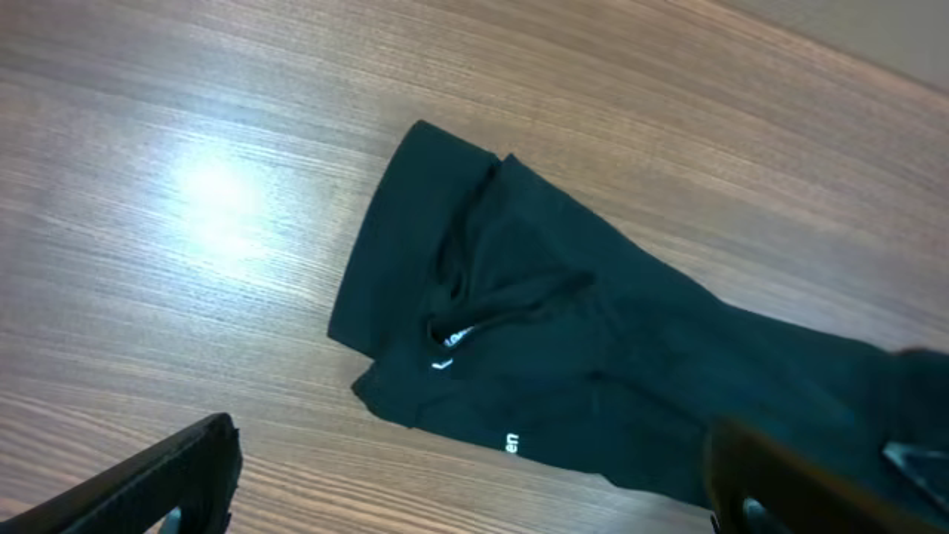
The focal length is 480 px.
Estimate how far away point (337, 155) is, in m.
0.396
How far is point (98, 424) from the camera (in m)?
0.356
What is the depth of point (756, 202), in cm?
44.7
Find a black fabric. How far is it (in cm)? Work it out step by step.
Position in the image: (552, 346)
Edges: (352, 251), (882, 453)
Apparent size = √((882 − 352)² + (453 − 251)²) = 567 px
True size ≈ 49.9 cm
Distance from the camera = focal length × true size / apparent size = 480 × 49.9 / 567 = 42.2 cm
